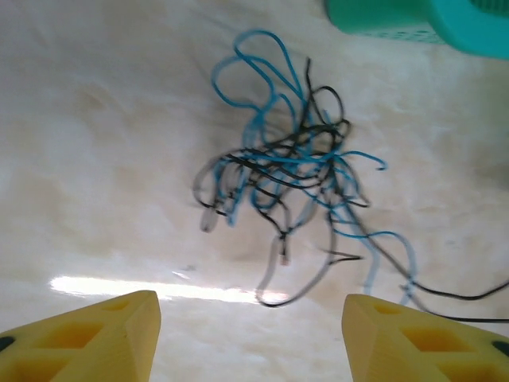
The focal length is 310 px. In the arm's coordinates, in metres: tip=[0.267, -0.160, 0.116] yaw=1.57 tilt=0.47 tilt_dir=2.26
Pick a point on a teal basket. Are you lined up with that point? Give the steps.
Teal basket: at (472, 25)
Spot straight below the gripper: (189, 223)
Gap right in the image ~ 0.077 m
Gap up in the image ~ 0.088 m
Image right, in the arm's axes = (cos(yaw), sin(yaw)) = (cos(1.57), sin(1.57)) = (0.001, 1.000)
Image up, in the arm's axes = (-sin(yaw), cos(yaw)) = (-1.000, 0.001)
Move = gap right * image right + gap up * image up = 0.077 * (0.001, 1.000) + 0.088 * (-1.000, 0.001) = (-0.088, 0.077) m
Goal = tip + move = (0.267, -0.160) + (-0.088, 0.077) = (0.179, -0.083) m
Distance to move = sqrt((-0.088)**2 + 0.077**2) = 0.117 m
Lined up (within 0.02 m)? 0.117 >= 0.02, so no
